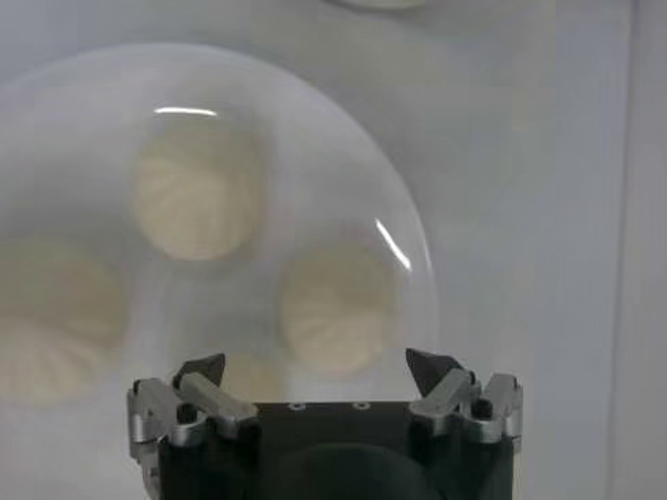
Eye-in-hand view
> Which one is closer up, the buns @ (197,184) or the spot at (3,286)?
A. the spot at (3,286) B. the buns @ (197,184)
A. the spot at (3,286)
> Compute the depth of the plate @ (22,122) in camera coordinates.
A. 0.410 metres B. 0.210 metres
B. 0.210 metres
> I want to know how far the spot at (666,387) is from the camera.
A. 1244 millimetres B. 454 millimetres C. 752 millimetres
B. 454 millimetres
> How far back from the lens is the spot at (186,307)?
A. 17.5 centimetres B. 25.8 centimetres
B. 25.8 centimetres
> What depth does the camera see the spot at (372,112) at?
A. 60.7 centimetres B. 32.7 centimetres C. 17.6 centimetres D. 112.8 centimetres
B. 32.7 centimetres
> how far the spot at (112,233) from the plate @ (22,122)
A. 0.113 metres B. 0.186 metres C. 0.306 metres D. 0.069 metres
D. 0.069 metres
